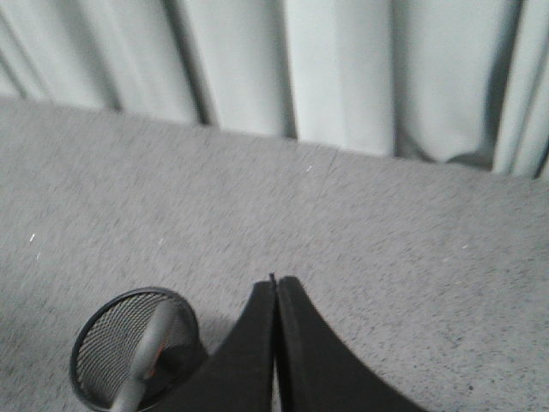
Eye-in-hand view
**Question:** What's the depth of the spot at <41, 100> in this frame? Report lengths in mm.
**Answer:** 713

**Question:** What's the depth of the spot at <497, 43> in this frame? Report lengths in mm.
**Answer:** 425

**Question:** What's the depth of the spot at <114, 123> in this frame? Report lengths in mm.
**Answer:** 645

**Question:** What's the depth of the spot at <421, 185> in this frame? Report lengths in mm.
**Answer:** 491

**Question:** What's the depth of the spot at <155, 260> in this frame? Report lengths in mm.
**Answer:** 459

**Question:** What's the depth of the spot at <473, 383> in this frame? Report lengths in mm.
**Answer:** 341

